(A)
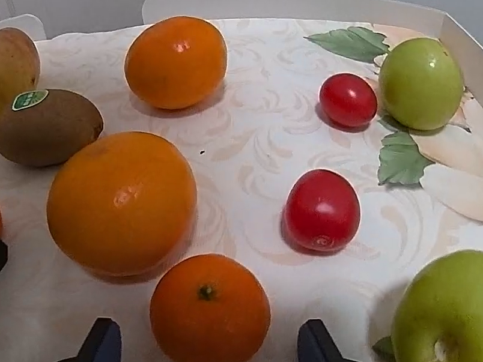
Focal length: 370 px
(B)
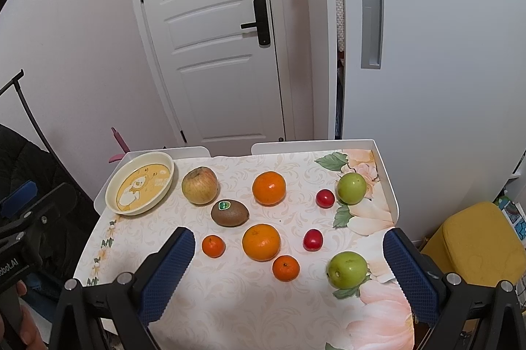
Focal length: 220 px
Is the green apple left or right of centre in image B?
right

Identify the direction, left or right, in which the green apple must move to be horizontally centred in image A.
left

